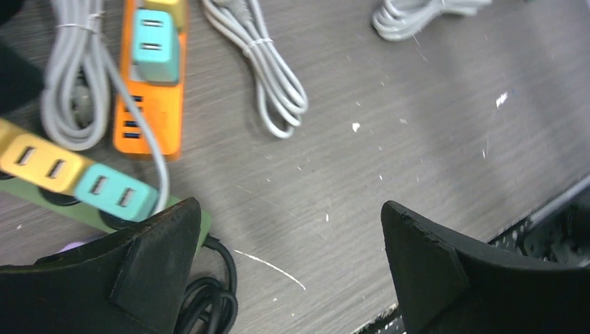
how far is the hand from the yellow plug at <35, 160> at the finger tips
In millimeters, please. 158
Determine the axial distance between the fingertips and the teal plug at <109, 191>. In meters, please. 0.028
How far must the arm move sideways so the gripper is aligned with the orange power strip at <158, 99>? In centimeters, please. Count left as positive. 11.0
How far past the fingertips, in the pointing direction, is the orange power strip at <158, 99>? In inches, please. 4.8
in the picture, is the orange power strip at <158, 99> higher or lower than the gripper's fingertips higher
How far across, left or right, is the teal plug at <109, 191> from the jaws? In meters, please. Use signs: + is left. 0.114
